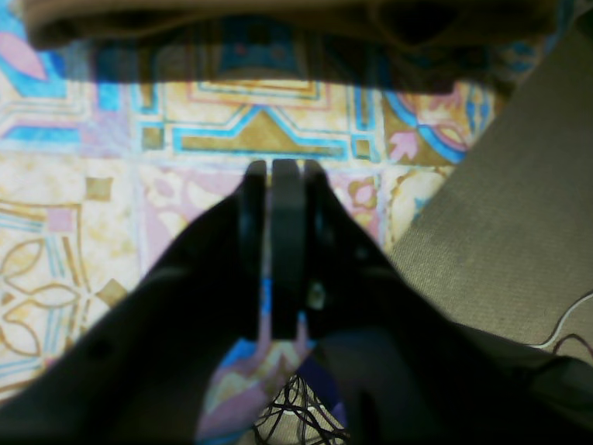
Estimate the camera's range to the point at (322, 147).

Approximately 6.3 inches.

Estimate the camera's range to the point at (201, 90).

Approximately 5.8 inches.

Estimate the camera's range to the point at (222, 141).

Approximately 5.9 inches.

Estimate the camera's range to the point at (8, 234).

Approximately 5.1 inches.

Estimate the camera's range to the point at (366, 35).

Approximately 6.3 inches.

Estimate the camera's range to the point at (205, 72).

Approximately 5.8 inches.

